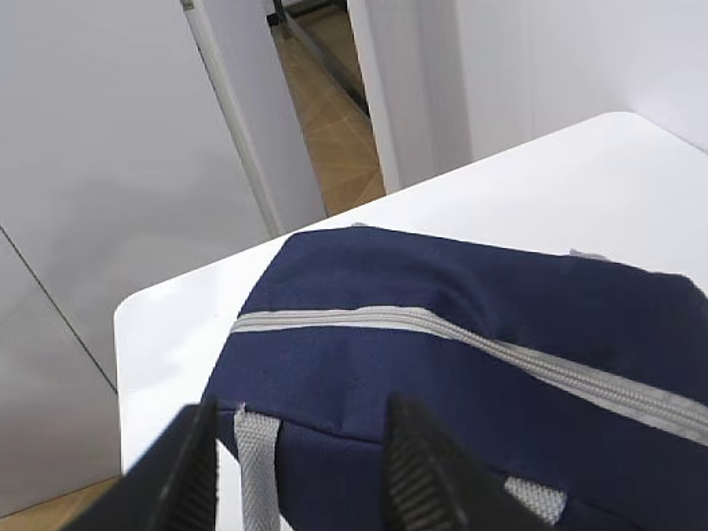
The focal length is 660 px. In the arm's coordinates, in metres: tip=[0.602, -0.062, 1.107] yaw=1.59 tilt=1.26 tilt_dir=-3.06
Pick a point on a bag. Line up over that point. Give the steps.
Bag: at (574, 371)
Where the gripper would land: below the image
Gap right in the image ≈ 0.090 m
Gap up in the image ≈ 0.095 m
Image right, in the arm's axes = (cos(yaw), sin(yaw)) = (cos(1.59), sin(1.59)) = (-0.019, 1.000)
Image up, in the arm's axes = (-sin(yaw), cos(yaw)) = (-1.000, -0.019)
Move = gap right · image right + gap up · image up = 0.090 · (-0.019, 1.000) + 0.095 · (-1.000, -0.019) = (-0.097, 0.088) m
New position = tip + move = (0.602, -0.062) + (-0.097, 0.088) = (0.505, 0.026) m
Distance to move = √((-0.097)² + 0.088²) = 0.131 m
Lined up before the move (within 0.02 m)? 0.131 ≥ 0.02, so no
